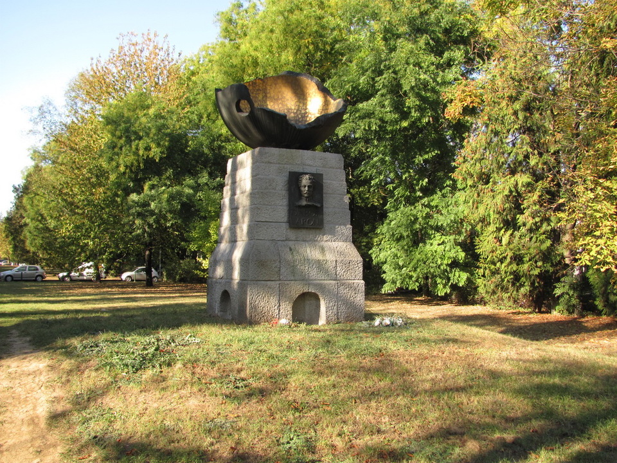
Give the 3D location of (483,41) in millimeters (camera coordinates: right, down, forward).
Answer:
(5762, -6248, 18125)

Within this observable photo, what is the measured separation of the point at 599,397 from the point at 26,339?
7.44 meters

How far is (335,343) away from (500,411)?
2572mm

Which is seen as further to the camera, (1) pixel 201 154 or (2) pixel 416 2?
(1) pixel 201 154

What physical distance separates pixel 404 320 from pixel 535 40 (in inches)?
298

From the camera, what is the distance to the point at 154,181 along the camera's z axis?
76.7ft

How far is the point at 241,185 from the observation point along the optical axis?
930 centimetres

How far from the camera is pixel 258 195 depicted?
882cm

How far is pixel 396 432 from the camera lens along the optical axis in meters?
4.73

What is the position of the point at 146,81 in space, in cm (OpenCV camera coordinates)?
(-899, -831, 3064)

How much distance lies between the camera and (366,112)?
17.5 meters

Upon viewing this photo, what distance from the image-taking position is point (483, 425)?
4.82 m

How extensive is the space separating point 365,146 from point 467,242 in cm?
491

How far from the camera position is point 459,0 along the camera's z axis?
1878 centimetres

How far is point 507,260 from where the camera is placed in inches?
612

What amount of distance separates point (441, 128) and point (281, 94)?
9.75 metres

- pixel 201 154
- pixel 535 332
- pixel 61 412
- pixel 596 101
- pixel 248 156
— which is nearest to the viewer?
pixel 61 412

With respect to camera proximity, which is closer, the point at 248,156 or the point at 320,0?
the point at 248,156

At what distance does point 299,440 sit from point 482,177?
12545 millimetres

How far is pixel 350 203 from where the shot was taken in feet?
71.7

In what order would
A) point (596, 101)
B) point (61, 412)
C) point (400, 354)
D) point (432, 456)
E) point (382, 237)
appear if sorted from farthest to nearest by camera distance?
point (382, 237) > point (596, 101) > point (400, 354) > point (61, 412) > point (432, 456)

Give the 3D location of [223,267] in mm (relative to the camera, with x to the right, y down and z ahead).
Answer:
(-1437, 606, 9367)

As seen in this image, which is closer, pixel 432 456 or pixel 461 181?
pixel 432 456
